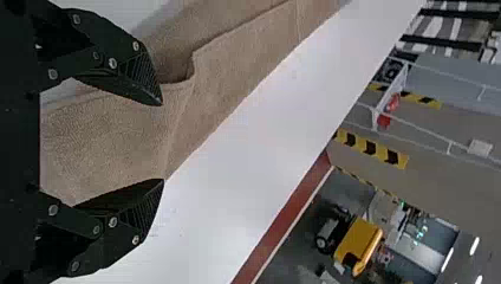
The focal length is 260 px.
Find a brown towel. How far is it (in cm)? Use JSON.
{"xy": [117, 142], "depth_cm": 28.2}
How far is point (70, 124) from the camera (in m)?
0.249
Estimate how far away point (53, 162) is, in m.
0.249
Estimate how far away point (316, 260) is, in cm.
457.1
